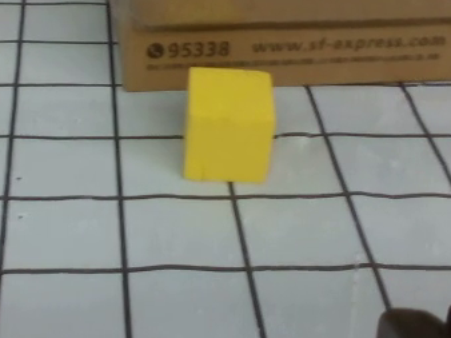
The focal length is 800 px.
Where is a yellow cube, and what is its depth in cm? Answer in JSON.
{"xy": [228, 122], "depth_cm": 33.6}
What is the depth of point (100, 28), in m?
0.448
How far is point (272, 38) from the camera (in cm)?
38.3
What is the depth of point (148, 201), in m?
0.346
